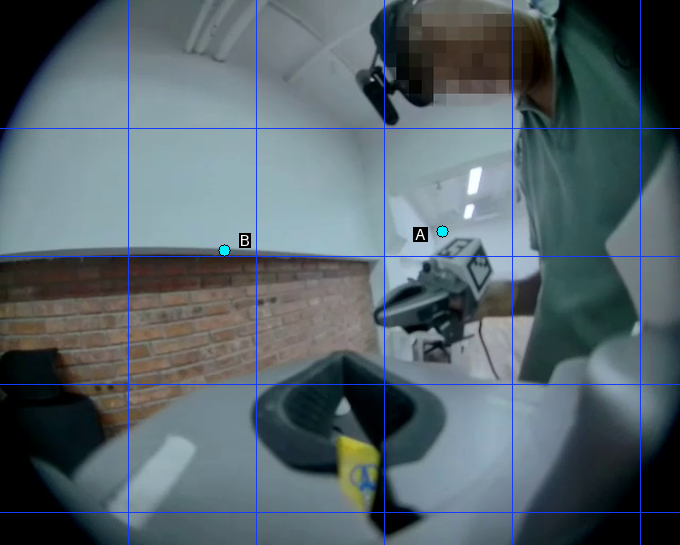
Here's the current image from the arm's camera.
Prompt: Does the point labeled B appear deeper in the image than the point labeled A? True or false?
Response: false

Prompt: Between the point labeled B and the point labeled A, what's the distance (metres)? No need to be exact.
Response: 6.0

